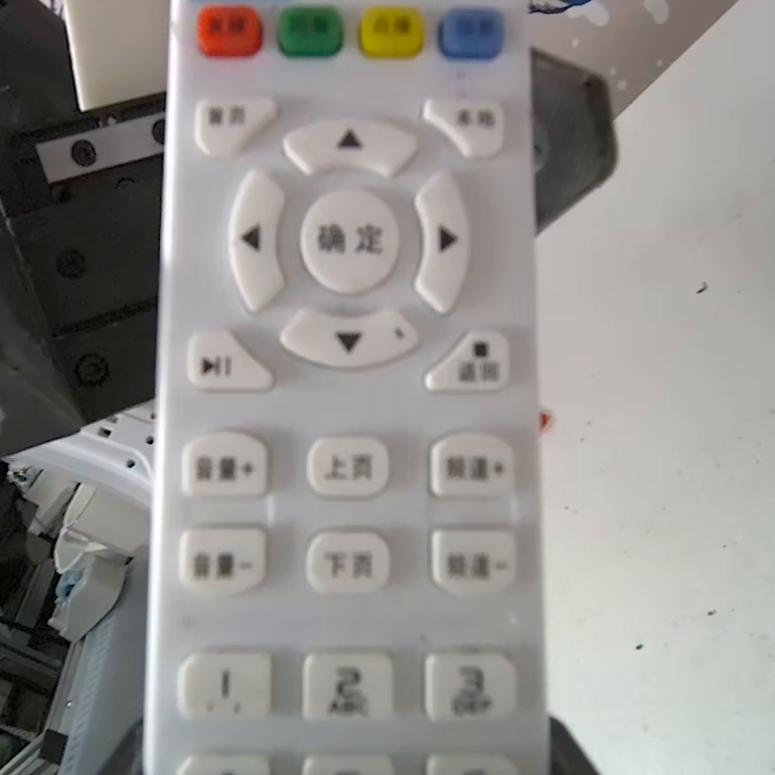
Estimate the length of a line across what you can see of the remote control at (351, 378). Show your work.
Real size ≈ 4.6 cm
Endpoints: (158, 378), (535, 378)
Size in the image = 535 - 158 = 377 px
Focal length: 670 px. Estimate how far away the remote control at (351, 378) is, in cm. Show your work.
Depth = focal length · real size / size in the image = 670 · 4.6 / 377 = 8.2 cm
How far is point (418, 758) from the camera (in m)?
0.08
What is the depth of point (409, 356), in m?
0.08
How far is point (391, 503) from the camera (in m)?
0.08
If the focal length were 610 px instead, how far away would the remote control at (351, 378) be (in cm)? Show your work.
Depth = focal length · real size / size in the image = 610 · 4.6 / 377 = 7.4 cm
